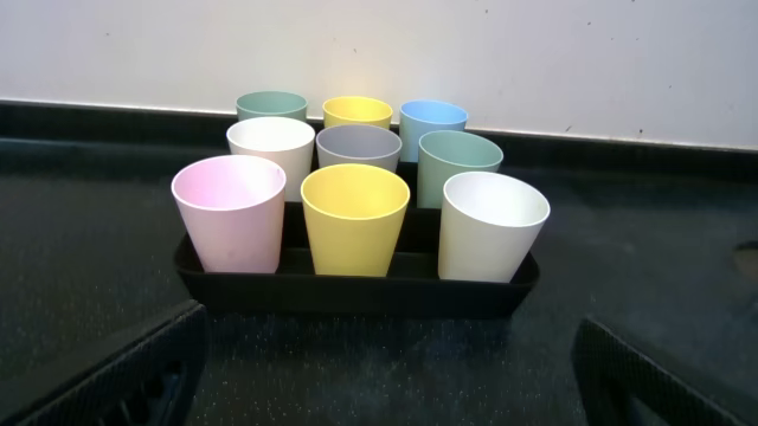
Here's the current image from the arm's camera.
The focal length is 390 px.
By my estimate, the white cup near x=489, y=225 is 24.3 cm from the camera.
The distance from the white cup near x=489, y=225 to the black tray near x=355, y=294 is 10.2 cm.
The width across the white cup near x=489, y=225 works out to 6.4 cm.
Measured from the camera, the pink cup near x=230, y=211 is 23.7 cm away.
